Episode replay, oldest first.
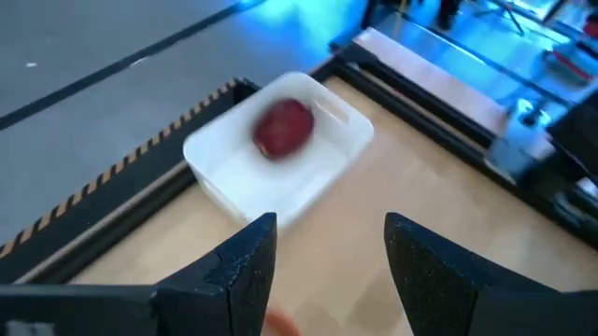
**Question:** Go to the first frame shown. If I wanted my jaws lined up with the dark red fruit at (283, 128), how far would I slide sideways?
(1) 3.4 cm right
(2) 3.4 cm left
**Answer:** (2) 3.4 cm left

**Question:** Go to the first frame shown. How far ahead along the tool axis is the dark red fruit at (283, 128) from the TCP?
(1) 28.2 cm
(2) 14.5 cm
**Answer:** (1) 28.2 cm

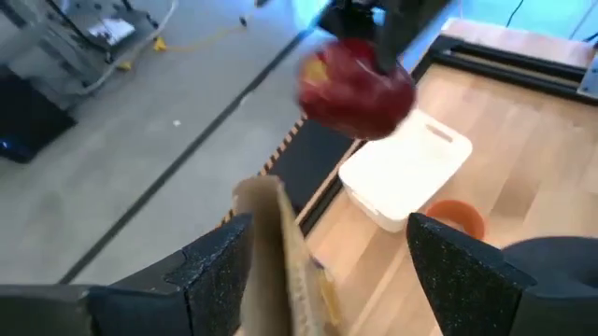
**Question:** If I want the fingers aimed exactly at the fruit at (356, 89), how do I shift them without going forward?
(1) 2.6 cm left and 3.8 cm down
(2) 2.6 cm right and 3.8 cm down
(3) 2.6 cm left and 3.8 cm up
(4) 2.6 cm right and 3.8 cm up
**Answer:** (4) 2.6 cm right and 3.8 cm up

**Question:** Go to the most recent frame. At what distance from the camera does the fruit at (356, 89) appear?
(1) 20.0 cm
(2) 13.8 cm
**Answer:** (1) 20.0 cm

